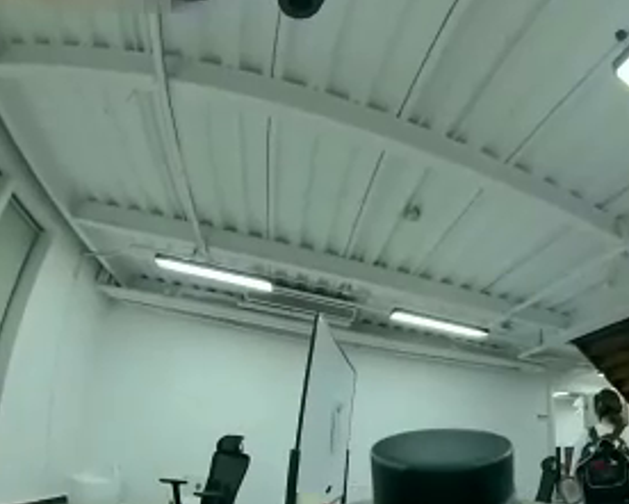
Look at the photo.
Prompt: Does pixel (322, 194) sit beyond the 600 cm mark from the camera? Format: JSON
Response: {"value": false}

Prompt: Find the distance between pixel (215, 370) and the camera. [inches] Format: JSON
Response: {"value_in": 172.0}

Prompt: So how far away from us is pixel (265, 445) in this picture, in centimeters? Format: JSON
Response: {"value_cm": 396.1}

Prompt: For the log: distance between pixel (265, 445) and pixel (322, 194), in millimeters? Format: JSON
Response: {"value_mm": 3060}

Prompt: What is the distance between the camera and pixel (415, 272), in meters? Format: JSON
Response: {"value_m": 3.364}

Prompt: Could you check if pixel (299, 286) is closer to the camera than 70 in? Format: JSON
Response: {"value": false}

